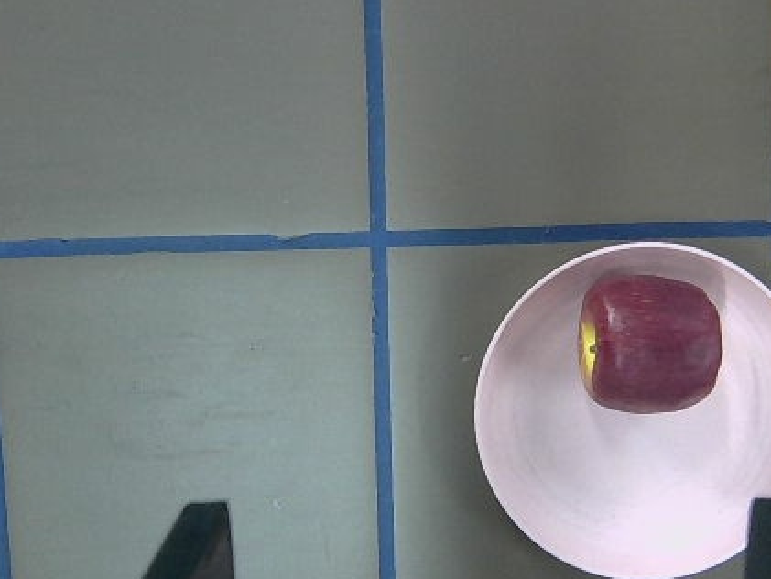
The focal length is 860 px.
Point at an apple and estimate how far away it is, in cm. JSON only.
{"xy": [649, 330], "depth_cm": 43.4}
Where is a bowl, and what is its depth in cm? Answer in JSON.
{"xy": [632, 495], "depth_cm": 51.5}
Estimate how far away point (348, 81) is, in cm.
49.9
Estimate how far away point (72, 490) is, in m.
0.523
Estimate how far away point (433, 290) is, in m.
0.510
